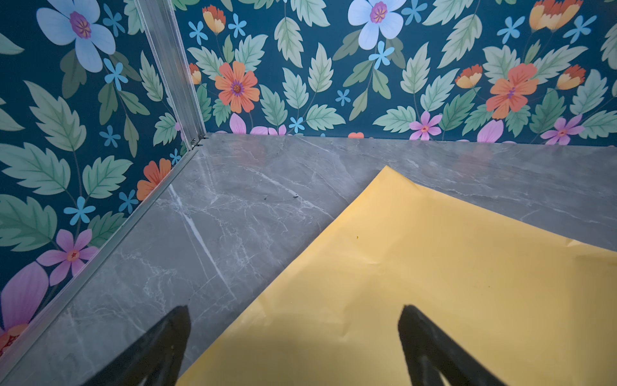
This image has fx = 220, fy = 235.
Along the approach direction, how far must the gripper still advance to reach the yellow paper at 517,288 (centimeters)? 7.7 cm
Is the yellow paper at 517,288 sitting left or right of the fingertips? right
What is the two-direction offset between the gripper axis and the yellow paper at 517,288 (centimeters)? right 20.3 cm / down 7.4 cm
